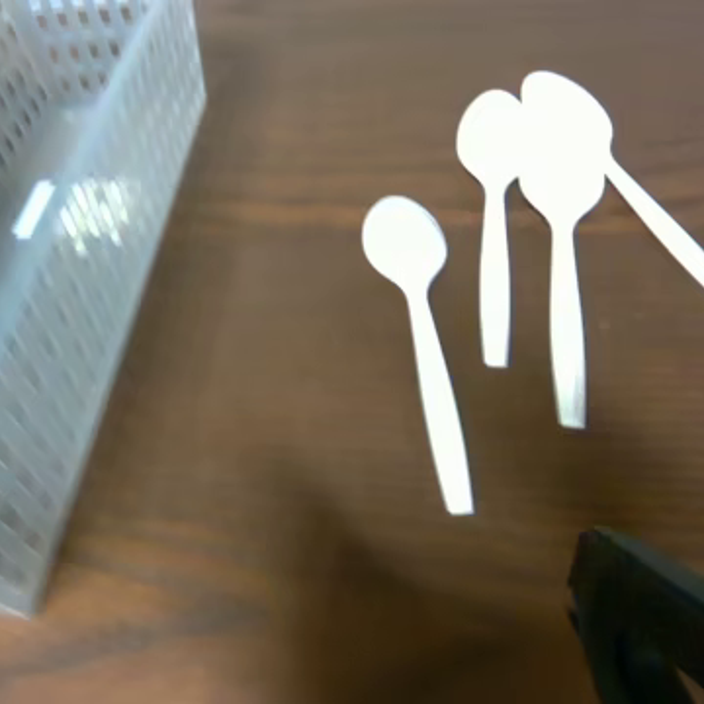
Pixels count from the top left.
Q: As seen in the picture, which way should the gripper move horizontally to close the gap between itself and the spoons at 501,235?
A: right
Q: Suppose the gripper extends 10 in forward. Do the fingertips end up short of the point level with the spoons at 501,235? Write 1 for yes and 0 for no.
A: 0
